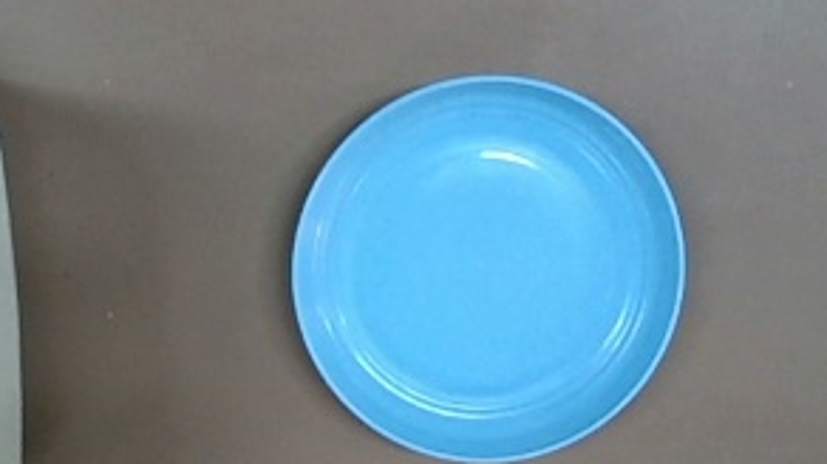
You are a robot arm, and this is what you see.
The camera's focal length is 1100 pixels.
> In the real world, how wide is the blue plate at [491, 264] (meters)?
0.20 meters
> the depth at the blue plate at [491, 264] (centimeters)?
57 centimeters
